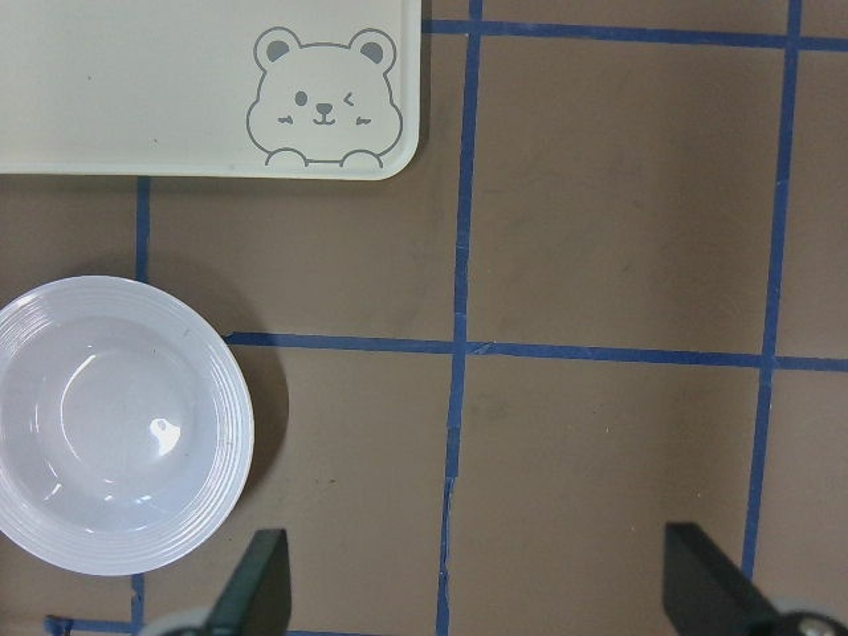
Question: From the wrist camera, does the plate @ [127, 414] show up left or right of the gripper?
Answer: Left

Question: How far away does the plate @ [127, 414] sit from the point where this was shot? A rough figure will do.
Answer: ~48 cm

